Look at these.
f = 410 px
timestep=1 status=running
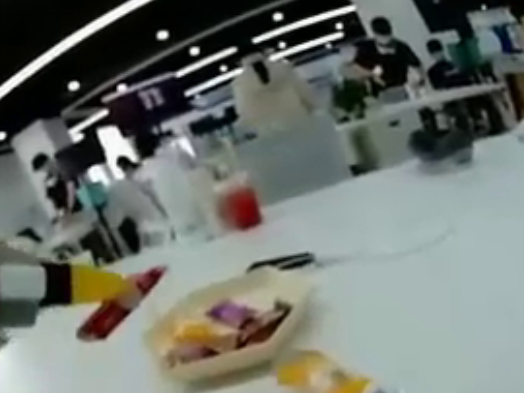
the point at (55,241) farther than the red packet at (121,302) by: 311 cm.
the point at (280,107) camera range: 243 cm.
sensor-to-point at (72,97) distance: 521 cm.
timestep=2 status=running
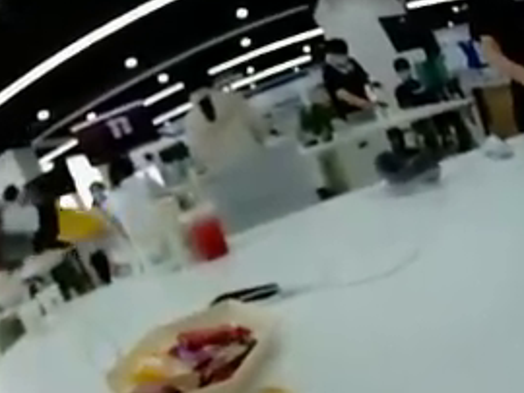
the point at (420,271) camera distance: 49 cm.
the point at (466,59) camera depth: 490 cm.
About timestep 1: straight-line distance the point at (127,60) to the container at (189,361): 550 cm.
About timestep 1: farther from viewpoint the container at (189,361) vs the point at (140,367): The point at (140,367).
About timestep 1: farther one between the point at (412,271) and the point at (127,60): The point at (127,60).
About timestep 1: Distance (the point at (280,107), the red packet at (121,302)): 226 cm.
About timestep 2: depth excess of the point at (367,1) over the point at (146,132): 216 cm.
